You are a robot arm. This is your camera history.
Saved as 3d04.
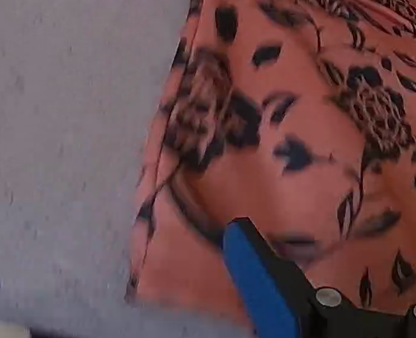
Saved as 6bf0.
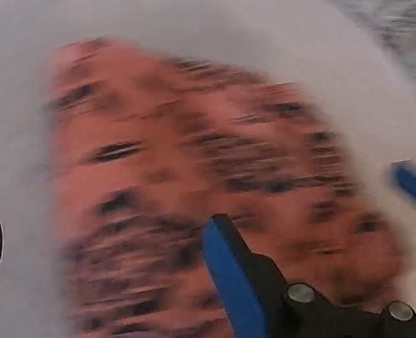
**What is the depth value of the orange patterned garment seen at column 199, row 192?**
It's roughly 23.2 centimeters from the lens.

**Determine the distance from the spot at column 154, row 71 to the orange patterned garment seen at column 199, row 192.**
Just about 11.3 centimeters.

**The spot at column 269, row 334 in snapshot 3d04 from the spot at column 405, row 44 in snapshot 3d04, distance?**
Approximately 31.8 centimeters.

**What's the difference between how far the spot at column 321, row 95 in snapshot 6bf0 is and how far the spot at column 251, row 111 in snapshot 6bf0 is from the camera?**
Roughly 14.7 centimeters farther from the camera.

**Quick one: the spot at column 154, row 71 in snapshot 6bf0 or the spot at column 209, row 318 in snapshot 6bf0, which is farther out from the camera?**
My answer is the spot at column 154, row 71 in snapshot 6bf0.

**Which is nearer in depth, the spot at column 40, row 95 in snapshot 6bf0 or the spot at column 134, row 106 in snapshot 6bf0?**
The closer one is the spot at column 134, row 106 in snapshot 6bf0.

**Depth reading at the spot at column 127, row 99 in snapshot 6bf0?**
It's about 25.7 centimeters away.

